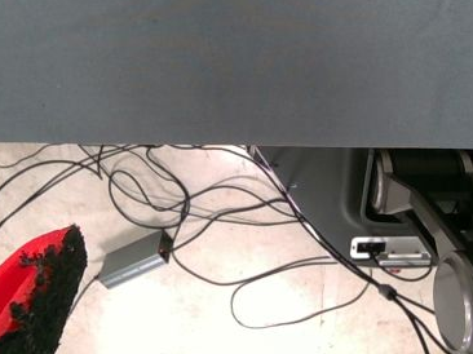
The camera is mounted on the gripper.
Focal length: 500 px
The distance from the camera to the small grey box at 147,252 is 144.7 centimeters.
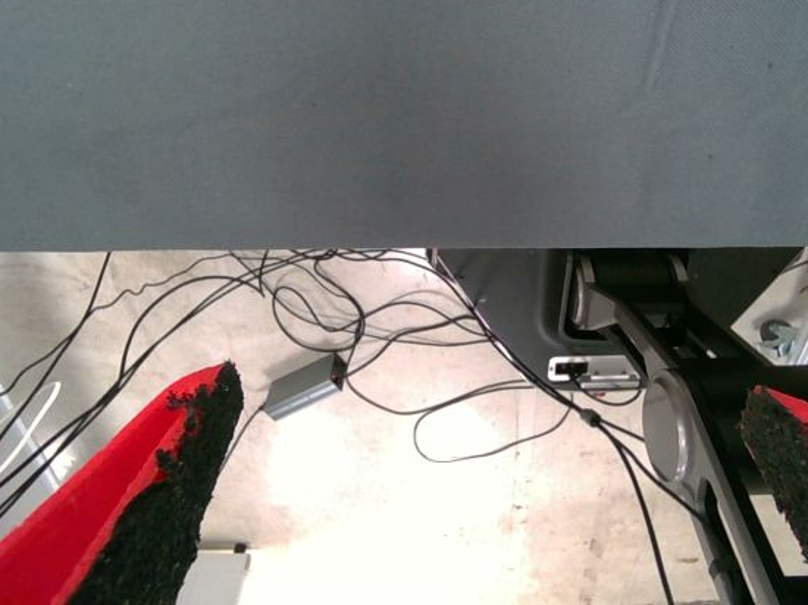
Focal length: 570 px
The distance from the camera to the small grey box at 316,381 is 145.2 centimeters.
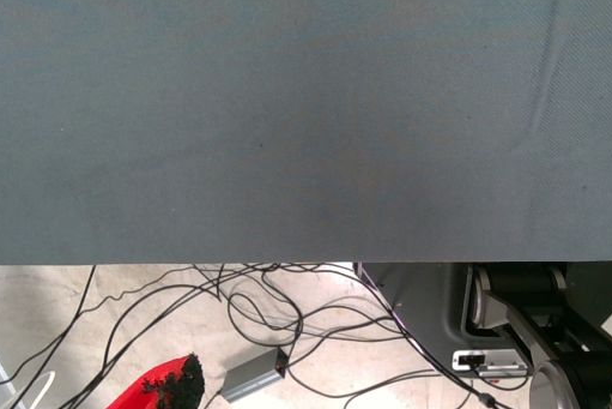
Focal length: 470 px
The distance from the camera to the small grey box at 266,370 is 144.8 centimeters.
